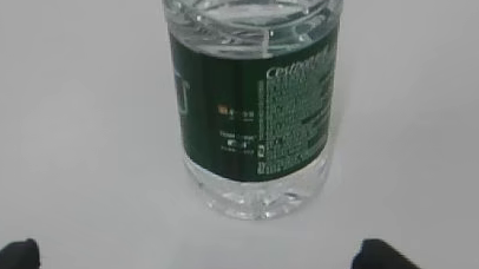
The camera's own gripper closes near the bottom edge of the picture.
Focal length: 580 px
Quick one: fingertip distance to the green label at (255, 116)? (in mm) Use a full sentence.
The gap between the jaw tips and the green label at (255, 116) is about 79 millimetres.
